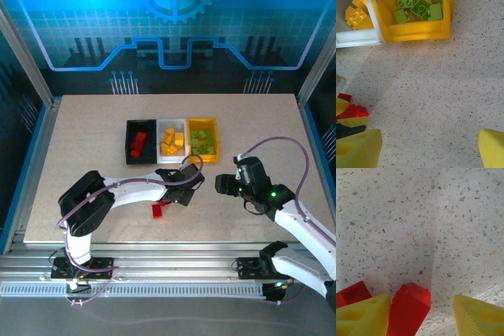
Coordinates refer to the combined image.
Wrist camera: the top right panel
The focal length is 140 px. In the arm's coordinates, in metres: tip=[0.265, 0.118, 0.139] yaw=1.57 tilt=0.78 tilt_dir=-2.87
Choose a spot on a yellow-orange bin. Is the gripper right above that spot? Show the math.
Yellow-orange bin: pixel (413, 33)
Where the gripper would land: (450, 129)
Gap right in the image: about -0.050 m
Gap up in the image: about 0.156 m
Image right, in the arm's axes = (cos(yaw), sin(yaw)) = (cos(1.57), sin(1.57)) = (0.001, 1.000)
Image up, in the arm's axes = (-sin(yaw), cos(yaw)) = (-1.000, 0.001)
Move = gap right * image right + gap up * image up = -0.050 * (0.001, 1.000) + 0.156 * (-1.000, 0.001) = (-0.156, -0.050) m
Goal = tip + move = (0.265, 0.118) + (-0.156, -0.050) = (0.109, 0.068) m
Distance to move = sqrt((-0.156)^2 + (-0.050)^2) = 0.164 m
Lined up (within 0.02 m)? 0.164 >= 0.02, so no
